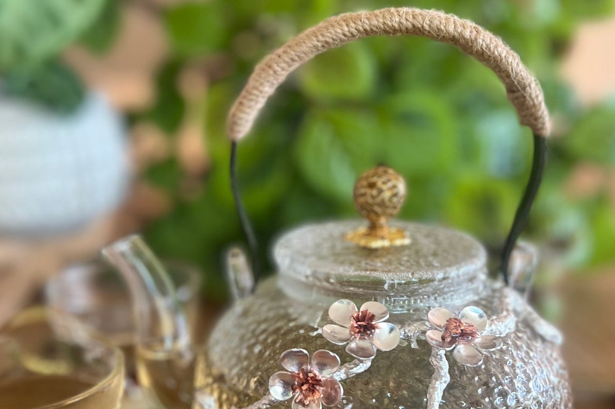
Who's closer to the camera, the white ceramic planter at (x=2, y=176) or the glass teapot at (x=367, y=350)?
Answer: glass teapot
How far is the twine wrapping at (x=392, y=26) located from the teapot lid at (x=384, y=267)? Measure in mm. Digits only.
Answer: 85
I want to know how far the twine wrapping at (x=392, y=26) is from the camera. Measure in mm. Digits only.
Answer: 393
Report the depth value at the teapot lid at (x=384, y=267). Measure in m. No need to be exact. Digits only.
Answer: 0.41
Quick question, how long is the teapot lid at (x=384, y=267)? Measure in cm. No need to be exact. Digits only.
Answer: 8
